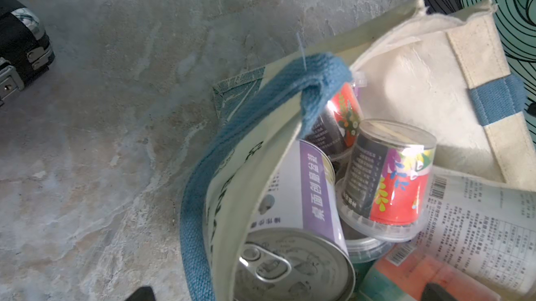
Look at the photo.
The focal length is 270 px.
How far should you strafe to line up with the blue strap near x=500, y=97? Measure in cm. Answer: 19.8 cm right.
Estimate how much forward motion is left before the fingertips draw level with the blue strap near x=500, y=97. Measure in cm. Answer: About 18.0 cm.
